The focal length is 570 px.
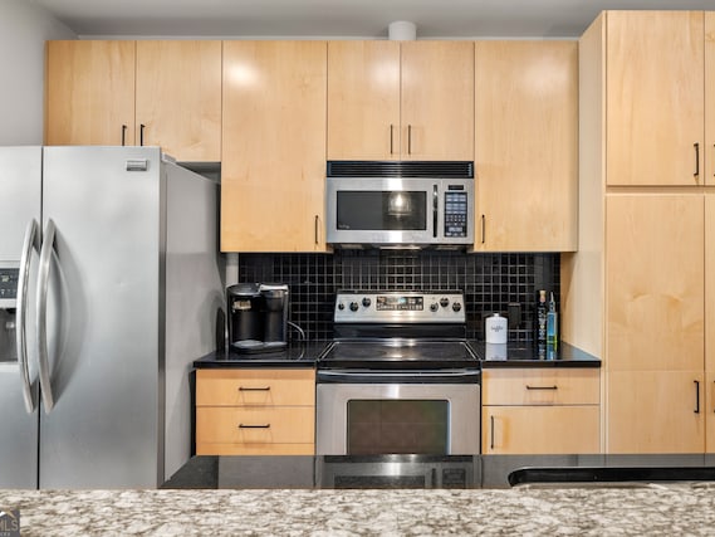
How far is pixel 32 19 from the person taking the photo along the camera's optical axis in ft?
8.66

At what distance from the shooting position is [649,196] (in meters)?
2.47

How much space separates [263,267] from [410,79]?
1.22m

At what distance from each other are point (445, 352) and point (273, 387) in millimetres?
818

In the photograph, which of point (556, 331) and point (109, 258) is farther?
point (556, 331)

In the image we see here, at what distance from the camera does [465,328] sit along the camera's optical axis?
3.05 meters

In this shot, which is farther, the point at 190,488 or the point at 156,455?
the point at 156,455

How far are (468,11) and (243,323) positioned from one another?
1872 mm

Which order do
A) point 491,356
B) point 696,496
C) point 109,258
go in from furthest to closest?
1. point 491,356
2. point 109,258
3. point 696,496

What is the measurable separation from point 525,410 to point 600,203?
945mm

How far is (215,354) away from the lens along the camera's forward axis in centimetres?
269

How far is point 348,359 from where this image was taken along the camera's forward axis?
2.50m

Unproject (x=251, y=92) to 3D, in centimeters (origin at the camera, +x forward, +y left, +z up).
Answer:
(276, 51, 85)

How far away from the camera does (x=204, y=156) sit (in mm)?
2758

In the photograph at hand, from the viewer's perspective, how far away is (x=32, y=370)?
81.5 inches

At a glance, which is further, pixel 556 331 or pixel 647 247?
pixel 556 331

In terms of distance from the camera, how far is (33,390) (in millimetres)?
2083

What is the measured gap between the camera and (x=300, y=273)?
3098mm

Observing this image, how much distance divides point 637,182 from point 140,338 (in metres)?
2.13

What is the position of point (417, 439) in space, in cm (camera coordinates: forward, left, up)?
(247, -26, -73)

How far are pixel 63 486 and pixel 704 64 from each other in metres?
3.11

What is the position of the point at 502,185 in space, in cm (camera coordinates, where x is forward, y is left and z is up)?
(276, -69, 40)

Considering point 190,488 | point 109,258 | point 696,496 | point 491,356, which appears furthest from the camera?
point 491,356
